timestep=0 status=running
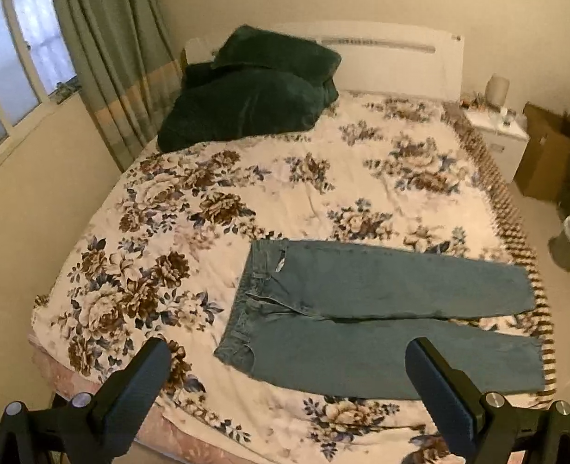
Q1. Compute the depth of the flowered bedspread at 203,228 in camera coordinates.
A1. ~37.4 inches

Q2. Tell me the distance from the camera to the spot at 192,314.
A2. ~29.3 inches

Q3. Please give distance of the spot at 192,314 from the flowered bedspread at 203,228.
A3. ~12.5 inches

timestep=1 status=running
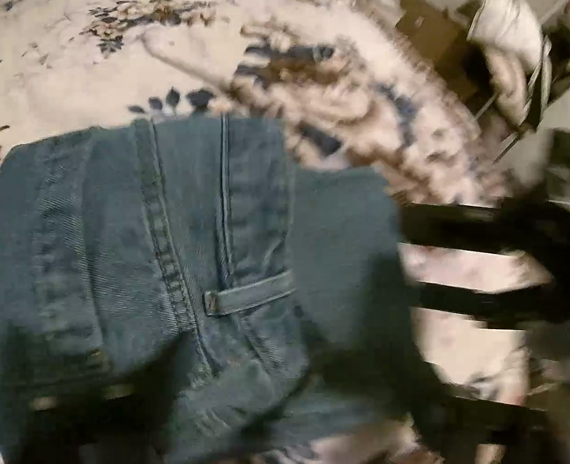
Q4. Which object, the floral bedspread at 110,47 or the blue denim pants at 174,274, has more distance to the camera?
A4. The floral bedspread

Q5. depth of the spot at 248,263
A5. ~7.0 inches

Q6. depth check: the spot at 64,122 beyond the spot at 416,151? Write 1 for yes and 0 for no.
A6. 0

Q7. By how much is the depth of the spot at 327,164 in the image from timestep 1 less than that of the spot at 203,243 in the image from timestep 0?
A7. 24.7 inches

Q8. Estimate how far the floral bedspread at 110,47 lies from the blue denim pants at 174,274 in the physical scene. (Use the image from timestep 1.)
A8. ~13.0 inches

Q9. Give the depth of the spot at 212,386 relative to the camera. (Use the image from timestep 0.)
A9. ~24.1 inches

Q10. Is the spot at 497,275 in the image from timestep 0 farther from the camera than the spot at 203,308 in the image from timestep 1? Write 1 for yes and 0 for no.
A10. 1

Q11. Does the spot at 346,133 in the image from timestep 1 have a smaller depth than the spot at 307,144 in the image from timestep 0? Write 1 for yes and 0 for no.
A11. 1

